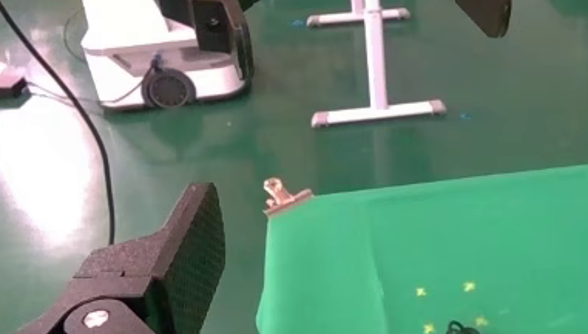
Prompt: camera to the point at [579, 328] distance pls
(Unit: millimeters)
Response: Estimated at 703 millimeters.

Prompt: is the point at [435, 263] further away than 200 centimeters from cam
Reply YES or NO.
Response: NO

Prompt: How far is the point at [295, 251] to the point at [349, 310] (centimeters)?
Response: Estimated: 12.7 centimeters.

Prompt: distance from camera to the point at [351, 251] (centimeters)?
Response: I'd say 85.4 centimeters.

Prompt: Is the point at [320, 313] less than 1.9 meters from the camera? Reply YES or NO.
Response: YES

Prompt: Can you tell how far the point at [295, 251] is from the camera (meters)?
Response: 0.867 meters.

